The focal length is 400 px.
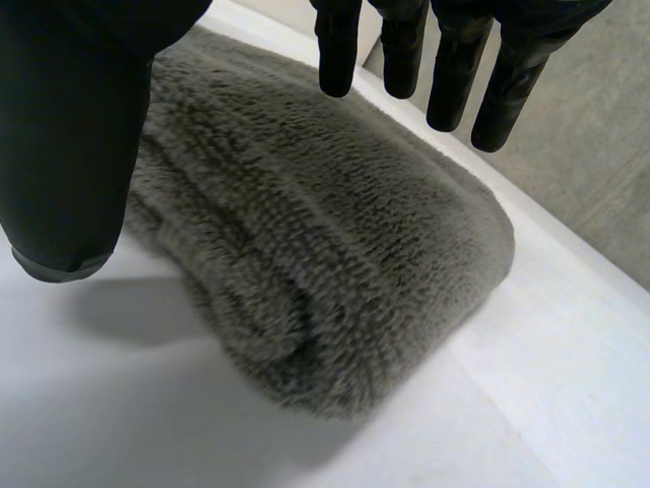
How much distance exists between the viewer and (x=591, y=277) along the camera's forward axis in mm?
436

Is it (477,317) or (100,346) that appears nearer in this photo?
(100,346)

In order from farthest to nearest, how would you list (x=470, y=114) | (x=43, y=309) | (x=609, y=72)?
(x=470, y=114) → (x=609, y=72) → (x=43, y=309)

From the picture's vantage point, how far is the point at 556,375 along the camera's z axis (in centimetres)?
21.7

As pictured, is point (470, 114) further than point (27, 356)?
Yes

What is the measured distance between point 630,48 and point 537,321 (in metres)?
0.546

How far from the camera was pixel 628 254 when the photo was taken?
0.575 meters

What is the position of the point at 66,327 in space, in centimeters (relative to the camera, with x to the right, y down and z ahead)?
(-7.2, 2.5, 11.2)

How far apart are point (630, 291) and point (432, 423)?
1.577 feet

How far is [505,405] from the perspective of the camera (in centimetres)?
17.4

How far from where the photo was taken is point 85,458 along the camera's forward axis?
0.299ft

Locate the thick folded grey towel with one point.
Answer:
(336,255)

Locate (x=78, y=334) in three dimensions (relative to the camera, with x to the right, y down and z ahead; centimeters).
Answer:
(-6.8, 2.7, 11.2)

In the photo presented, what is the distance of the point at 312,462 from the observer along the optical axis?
4.39 inches

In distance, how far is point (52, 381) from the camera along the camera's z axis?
0.329ft

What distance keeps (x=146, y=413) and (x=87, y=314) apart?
1.42 inches

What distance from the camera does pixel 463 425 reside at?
15.1 cm
